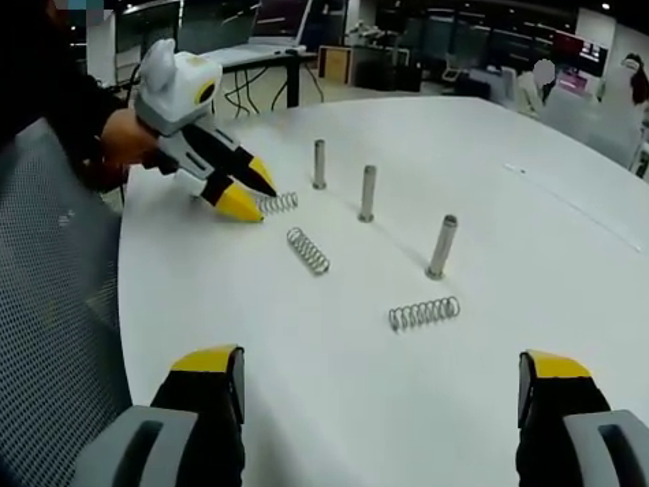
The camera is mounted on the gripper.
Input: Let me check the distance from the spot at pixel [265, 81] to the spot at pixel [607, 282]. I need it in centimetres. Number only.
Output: 473.4
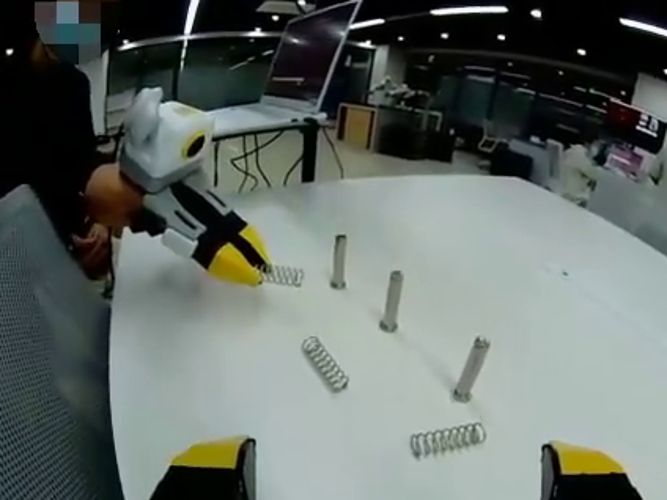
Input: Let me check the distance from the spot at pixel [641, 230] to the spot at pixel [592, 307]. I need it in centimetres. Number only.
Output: 81.1
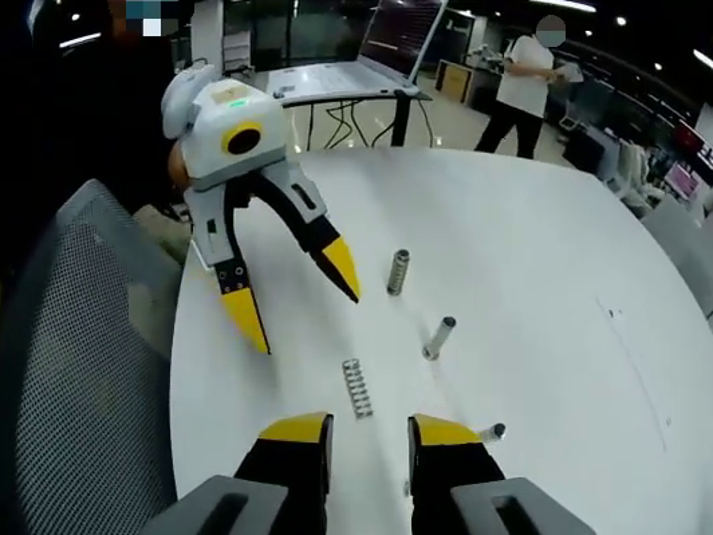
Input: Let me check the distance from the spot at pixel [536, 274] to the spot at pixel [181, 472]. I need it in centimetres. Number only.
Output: 48.0
